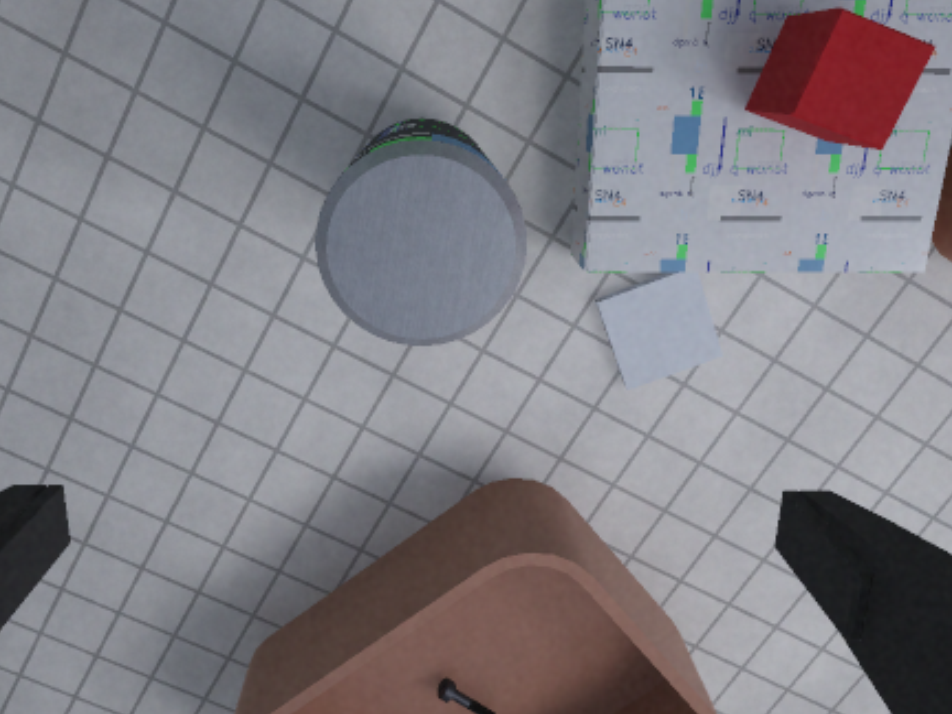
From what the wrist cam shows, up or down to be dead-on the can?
up
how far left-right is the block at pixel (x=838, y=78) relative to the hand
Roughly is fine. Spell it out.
fifteen centimetres right
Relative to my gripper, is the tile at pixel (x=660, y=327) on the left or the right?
right
